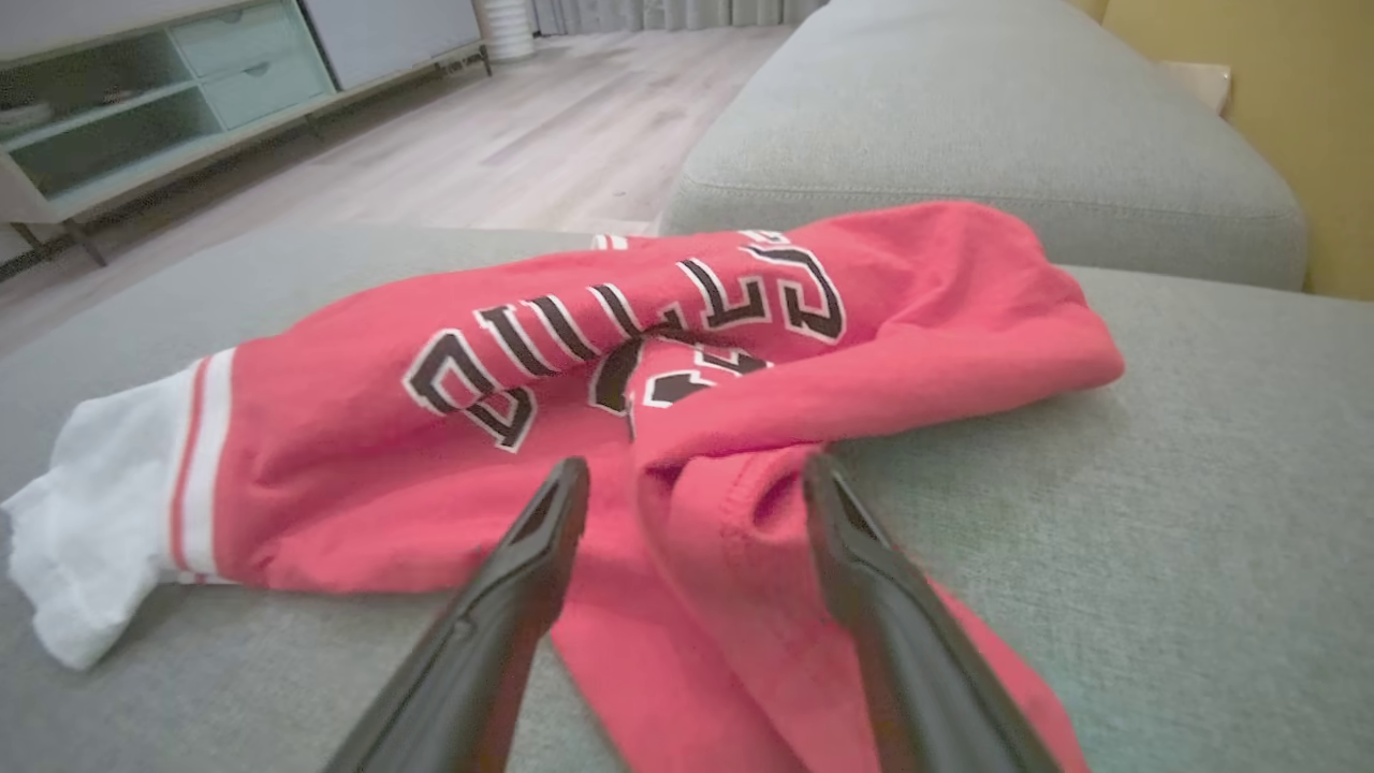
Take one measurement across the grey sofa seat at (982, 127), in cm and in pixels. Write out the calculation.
True size ≈ 50.0 cm
Edge pixels: (731, 104), (1255, 152)
Apparent size = √((1255 - 731)² + (152 - 104)²) = 526 px
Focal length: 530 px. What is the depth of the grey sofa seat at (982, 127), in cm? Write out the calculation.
Distance = focal length × true size / apparent size = 530 × 50.0 / 526 = 50.4 cm
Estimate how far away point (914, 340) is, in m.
0.163
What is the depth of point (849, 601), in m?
0.081
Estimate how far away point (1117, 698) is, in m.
0.120
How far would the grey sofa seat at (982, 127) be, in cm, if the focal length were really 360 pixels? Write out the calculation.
Distance = focal length × true size / apparent size = 360 × 50.0 / 526 = 34.2 cm
